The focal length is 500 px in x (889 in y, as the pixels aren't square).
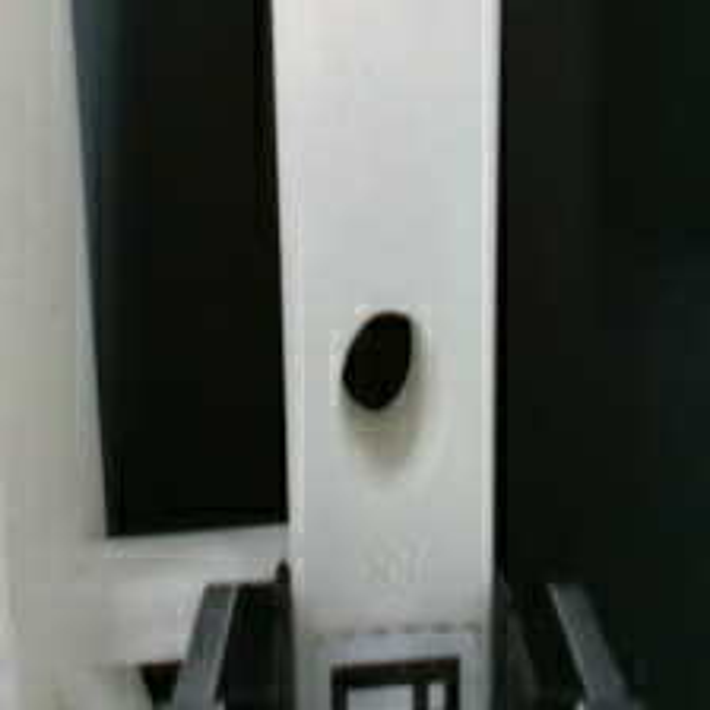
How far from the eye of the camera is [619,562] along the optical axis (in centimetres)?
11.2

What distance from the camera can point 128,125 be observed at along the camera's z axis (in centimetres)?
11.7

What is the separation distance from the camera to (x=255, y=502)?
11.9cm

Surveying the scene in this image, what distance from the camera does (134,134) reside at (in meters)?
0.12

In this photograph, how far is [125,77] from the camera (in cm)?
11.6

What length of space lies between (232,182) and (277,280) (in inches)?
0.64

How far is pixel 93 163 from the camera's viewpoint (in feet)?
0.39

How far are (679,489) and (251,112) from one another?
10.6cm

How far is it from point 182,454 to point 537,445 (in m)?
0.08

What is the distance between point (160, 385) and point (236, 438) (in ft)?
0.06

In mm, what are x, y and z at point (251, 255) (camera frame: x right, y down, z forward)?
(-25, -12, 115)

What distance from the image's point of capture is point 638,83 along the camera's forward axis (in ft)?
0.35

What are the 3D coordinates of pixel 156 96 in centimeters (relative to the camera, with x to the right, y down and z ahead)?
(-4.7, -3.3, 11.6)

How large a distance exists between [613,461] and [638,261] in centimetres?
2.5

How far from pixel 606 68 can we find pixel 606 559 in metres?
0.06

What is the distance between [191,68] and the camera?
11.4 cm

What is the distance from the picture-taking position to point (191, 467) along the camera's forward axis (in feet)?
0.39

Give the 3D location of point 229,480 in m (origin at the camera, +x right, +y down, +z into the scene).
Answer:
(-0.031, 0.017, 0.119)
